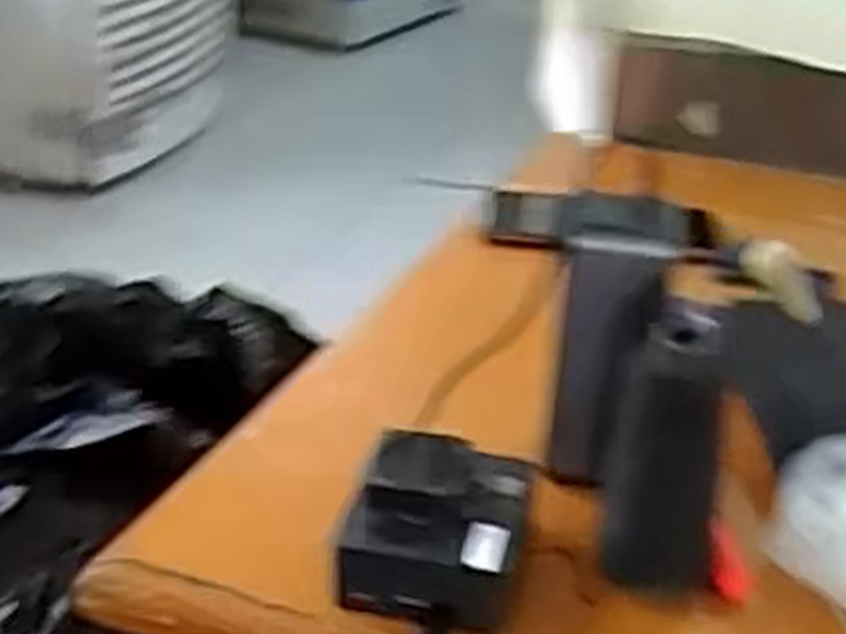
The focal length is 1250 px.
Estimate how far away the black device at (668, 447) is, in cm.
50.2
